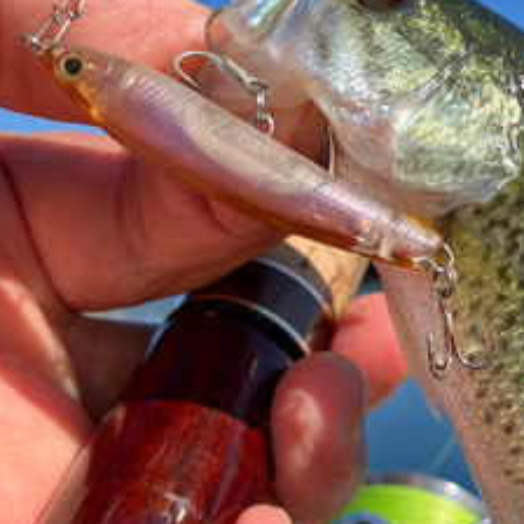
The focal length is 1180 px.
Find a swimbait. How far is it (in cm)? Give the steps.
Pixel: (230, 160)
Opposite edges: (43, 57), (426, 263)
Size in pixels = √((426 - 43)² + (263 - 57)²) = 435 px
Physical size ≈ 5.5 cm
Distance = focal length · physical size / size in pixels = 1180 · 5.5 / 435 = 14.9 cm
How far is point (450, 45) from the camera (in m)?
0.18
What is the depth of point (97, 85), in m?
0.15
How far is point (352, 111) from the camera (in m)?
0.17
